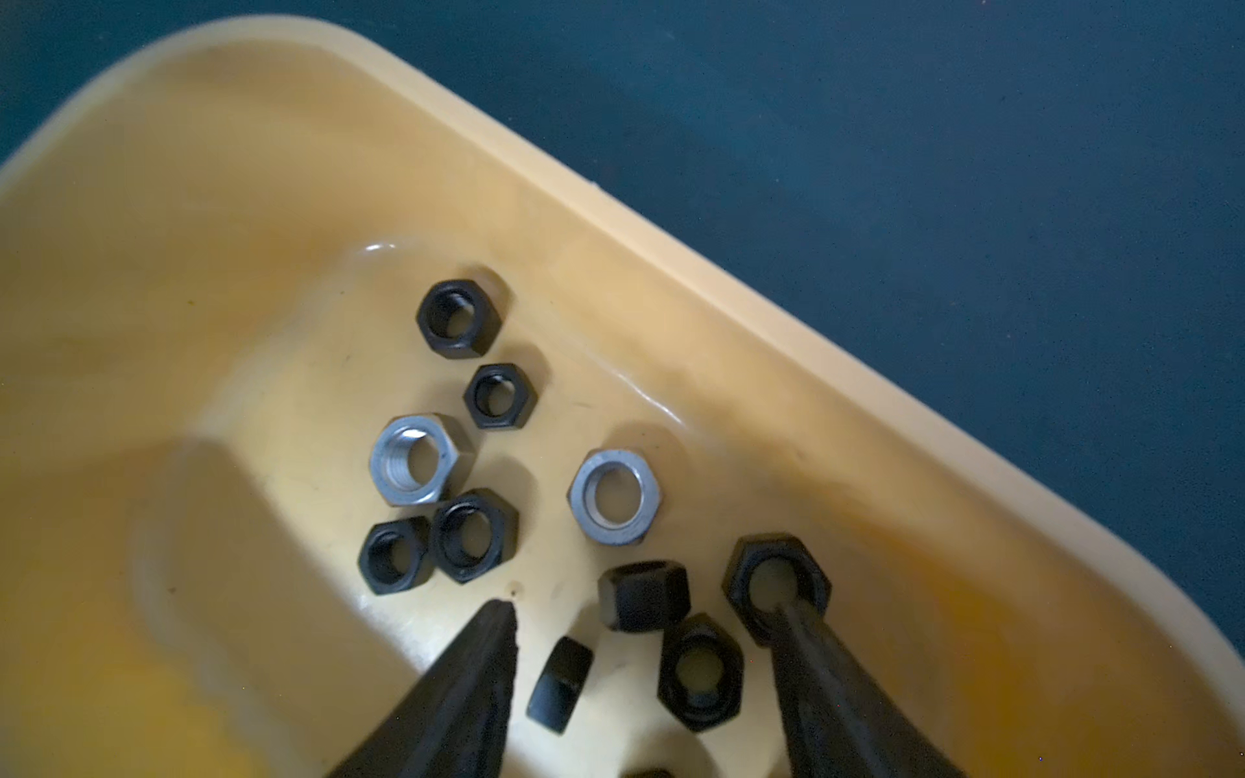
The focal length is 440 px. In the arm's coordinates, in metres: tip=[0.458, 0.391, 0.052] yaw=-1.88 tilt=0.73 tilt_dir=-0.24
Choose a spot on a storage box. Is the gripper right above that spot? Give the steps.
Storage box: at (647, 397)
Spot straight below the gripper: (642, 614)
Error right in the image ≈ 0.001 m
Error up in the image ≈ 0.055 m
Image right, in the arm's axes = (cos(yaw), sin(yaw)) = (cos(-1.88), sin(-1.88)) = (-0.304, -0.953)
Image up, in the arm's axes = (-sin(yaw), cos(yaw)) = (0.953, -0.304)
Move = error right * image right + error up * image up = 0.001 * (-0.304, -0.953) + 0.055 * (0.953, -0.304) = (0.052, -0.018) m
Goal = tip + move = (0.458, 0.391) + (0.052, -0.018) = (0.510, 0.373) m
Length of the move = sqrt(0.052^2 + (-0.018)^2) = 0.055 m
Lined up (within 0.02 m)? 0.055 >= 0.02, so no
